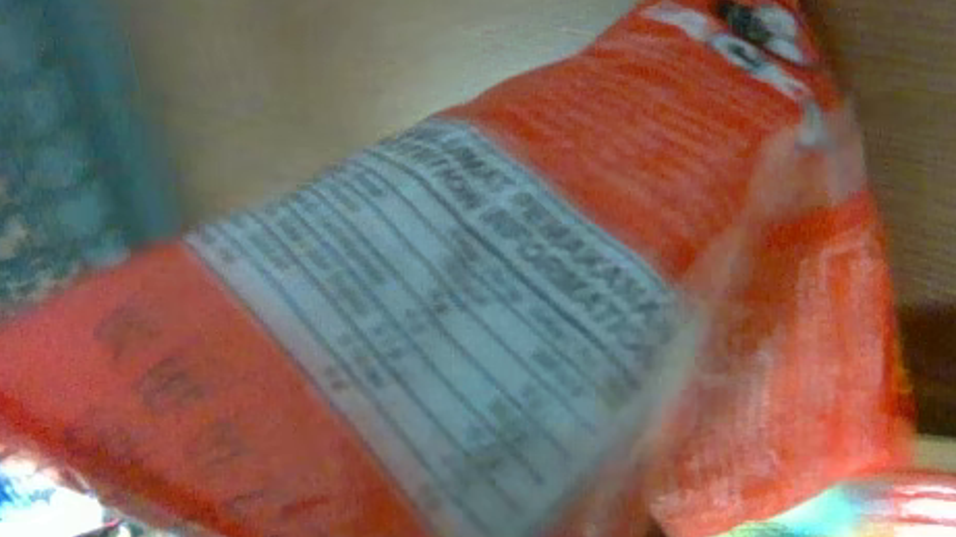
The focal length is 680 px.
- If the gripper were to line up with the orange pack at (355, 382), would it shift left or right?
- Left.
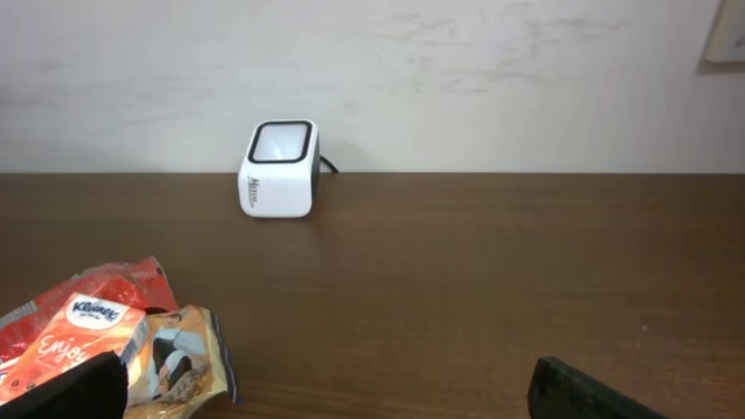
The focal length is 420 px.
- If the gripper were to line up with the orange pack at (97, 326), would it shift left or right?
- Left.
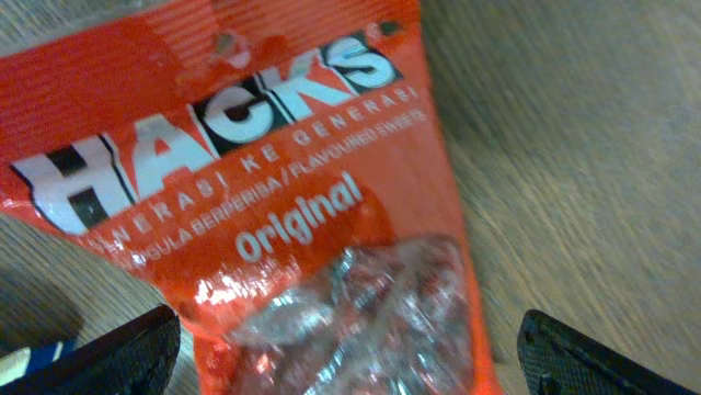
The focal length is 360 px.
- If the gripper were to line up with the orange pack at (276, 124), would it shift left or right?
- Left.
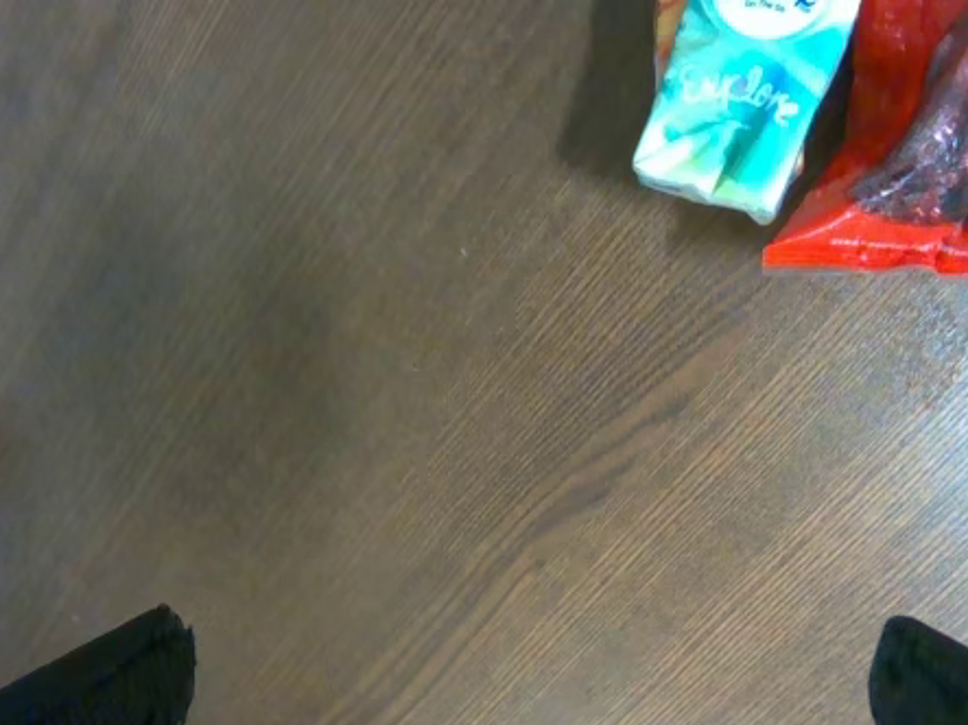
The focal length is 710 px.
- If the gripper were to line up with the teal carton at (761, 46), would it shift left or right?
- Right.
